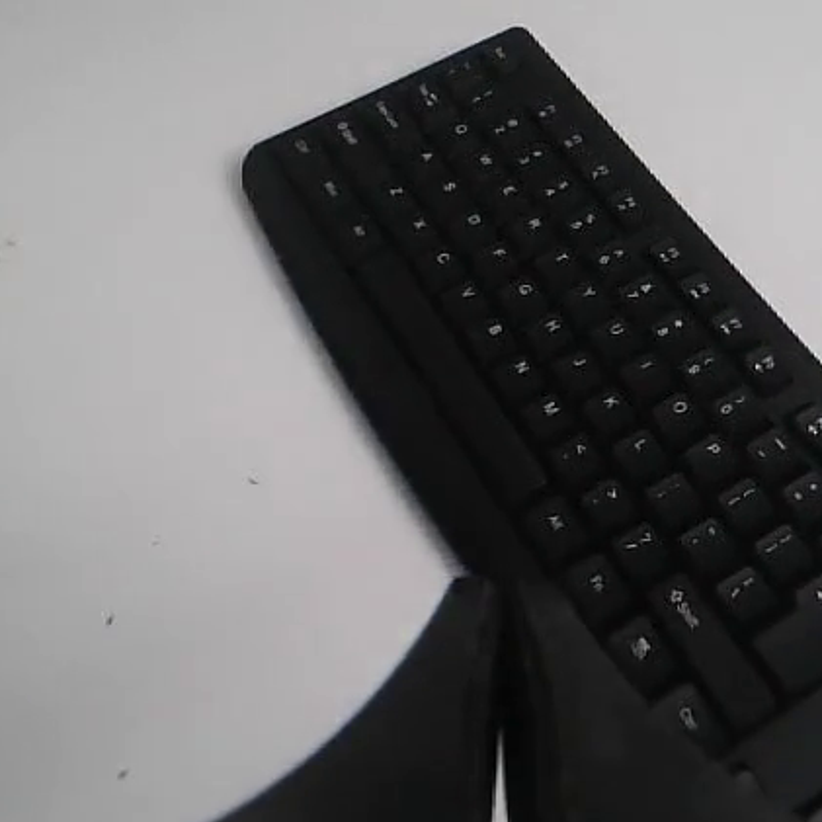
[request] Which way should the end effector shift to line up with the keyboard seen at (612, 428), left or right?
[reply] Right
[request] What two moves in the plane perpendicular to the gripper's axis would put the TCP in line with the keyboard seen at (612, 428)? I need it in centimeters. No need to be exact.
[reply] 4 cm to the right / 4 cm down
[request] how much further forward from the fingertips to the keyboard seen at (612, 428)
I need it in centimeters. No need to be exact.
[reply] About 21 cm
